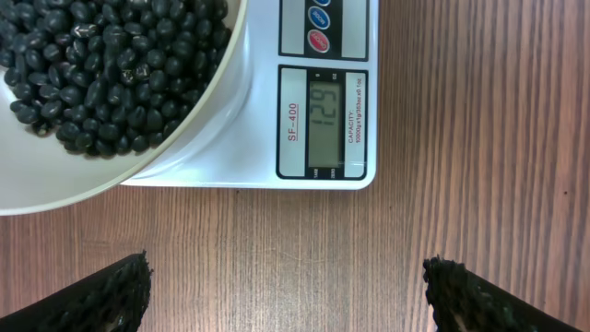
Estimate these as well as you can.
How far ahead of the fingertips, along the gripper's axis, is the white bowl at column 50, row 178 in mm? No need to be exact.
44 mm
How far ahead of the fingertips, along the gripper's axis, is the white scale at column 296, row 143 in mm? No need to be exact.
96 mm
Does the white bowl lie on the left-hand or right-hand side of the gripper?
left
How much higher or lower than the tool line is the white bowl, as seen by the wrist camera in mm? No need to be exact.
10 mm up
